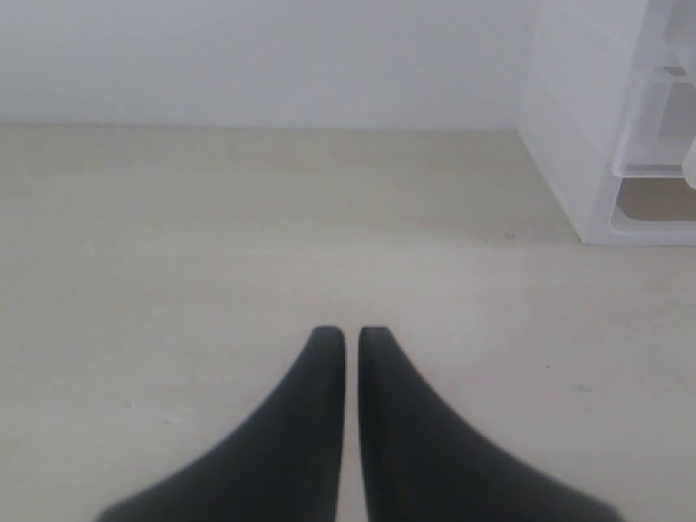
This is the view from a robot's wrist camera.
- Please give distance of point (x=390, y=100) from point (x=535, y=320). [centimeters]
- Looks like 31.0 centimeters.
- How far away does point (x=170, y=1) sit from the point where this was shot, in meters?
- About 0.561 meters.
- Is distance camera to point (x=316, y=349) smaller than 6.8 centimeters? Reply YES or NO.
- NO
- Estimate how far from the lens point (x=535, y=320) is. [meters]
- 0.403 meters or so.
